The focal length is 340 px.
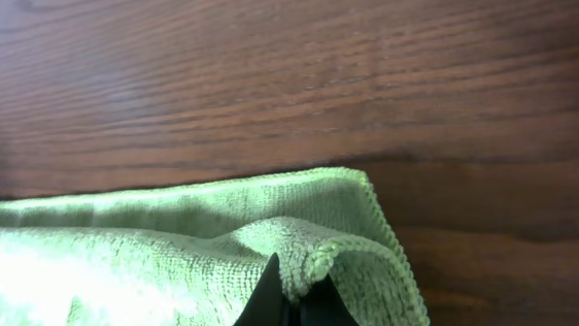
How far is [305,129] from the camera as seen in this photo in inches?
5.98

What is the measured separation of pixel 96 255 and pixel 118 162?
0.060 meters

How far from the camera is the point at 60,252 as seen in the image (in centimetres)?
16.8

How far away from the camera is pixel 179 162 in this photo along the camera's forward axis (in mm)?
177

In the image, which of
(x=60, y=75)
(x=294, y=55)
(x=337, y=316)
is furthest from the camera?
(x=60, y=75)

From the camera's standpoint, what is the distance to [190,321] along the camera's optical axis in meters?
0.134

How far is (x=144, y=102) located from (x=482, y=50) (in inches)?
7.08

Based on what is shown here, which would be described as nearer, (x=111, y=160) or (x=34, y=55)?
(x=111, y=160)

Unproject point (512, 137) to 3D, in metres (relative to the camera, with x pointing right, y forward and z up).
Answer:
(0.079, 0.118, 0.009)

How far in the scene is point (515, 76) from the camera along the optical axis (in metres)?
0.123

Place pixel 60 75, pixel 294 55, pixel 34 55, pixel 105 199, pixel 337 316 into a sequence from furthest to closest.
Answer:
pixel 34 55
pixel 60 75
pixel 105 199
pixel 294 55
pixel 337 316

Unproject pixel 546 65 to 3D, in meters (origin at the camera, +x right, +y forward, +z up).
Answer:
(0.093, 0.119, 0.035)

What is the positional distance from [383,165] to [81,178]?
18.1 cm

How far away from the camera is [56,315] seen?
169 millimetres

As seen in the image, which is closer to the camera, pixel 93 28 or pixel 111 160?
pixel 111 160

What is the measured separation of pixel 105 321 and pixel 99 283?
0.018 m

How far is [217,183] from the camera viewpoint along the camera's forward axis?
16.1cm

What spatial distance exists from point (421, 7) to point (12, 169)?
0.932 ft

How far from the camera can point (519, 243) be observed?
0.108 meters

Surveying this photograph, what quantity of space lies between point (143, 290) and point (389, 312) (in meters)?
0.100

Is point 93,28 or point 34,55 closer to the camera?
point 93,28

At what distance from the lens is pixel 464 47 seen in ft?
0.438

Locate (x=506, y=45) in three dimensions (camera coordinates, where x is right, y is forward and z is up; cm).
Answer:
(8.4, 12.7, 4.5)
